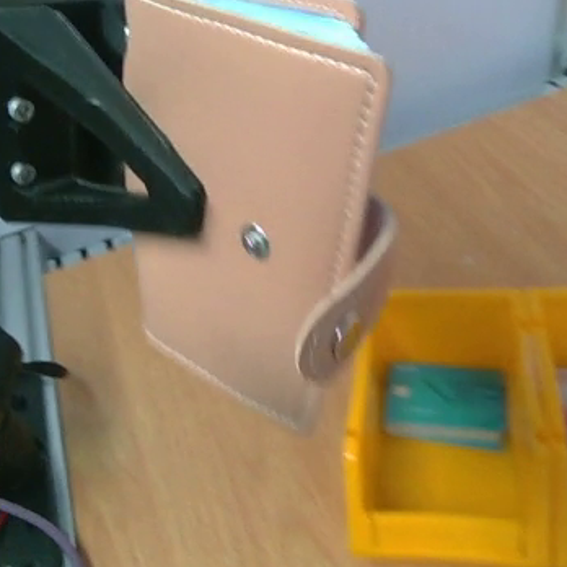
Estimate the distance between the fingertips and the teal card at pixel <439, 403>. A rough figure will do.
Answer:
0.41 meters
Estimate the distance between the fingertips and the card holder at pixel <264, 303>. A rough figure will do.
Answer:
0.07 meters
